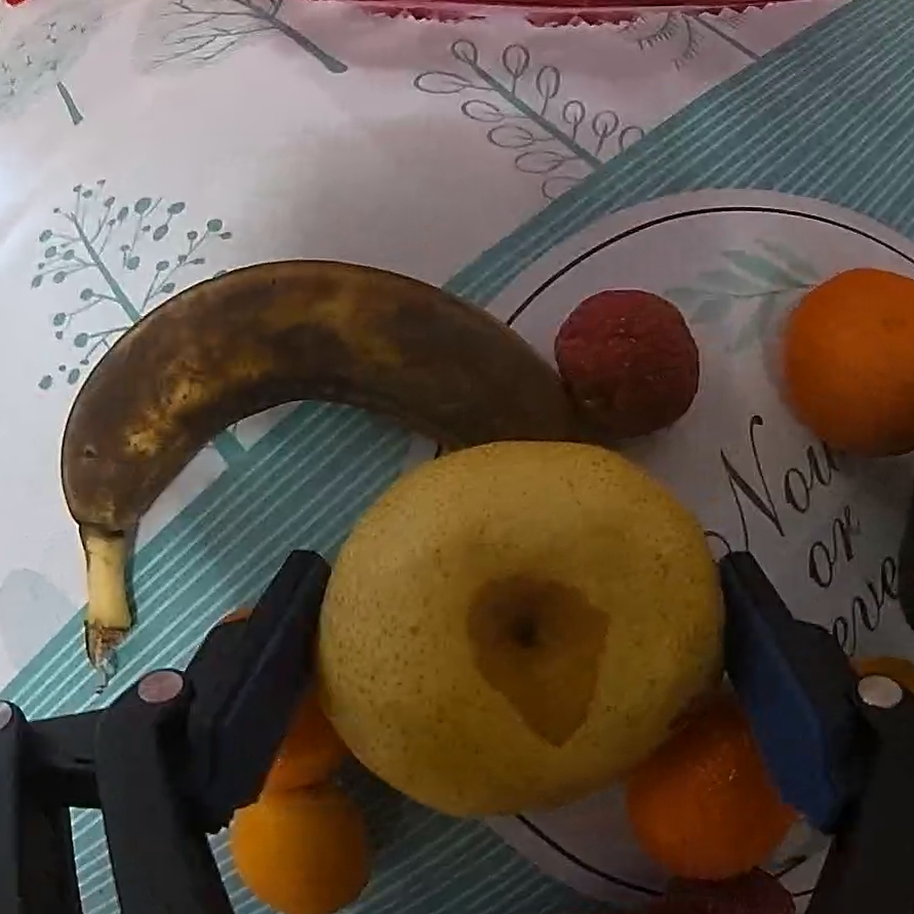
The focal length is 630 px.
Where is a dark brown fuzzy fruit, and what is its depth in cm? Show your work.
Position in the image: (627, 355)
Opposite edges: (598, 294), (660, 429)
Apparent span = √((660 - 598)² + (429 - 294)²) = 149 px
Real span ≈ 3.2 cm
Depth = focal length · real span / apparent span = 630 · 3.2 / 149 = 13.5 cm
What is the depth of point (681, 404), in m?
0.14
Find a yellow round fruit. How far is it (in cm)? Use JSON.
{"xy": [524, 604], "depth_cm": 9.0}
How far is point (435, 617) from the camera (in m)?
0.09
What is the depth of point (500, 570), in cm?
8.9
